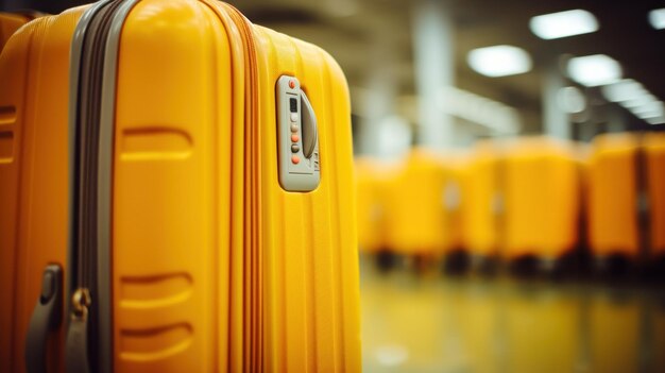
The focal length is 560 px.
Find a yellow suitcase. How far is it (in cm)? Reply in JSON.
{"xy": [541, 199], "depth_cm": 277.7}
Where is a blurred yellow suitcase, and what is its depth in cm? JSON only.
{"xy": [613, 197], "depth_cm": 267.7}
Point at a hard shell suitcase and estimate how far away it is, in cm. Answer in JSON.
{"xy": [482, 203], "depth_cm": 295.3}
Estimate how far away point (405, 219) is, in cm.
321.5
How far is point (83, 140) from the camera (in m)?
1.134
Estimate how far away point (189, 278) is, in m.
1.125
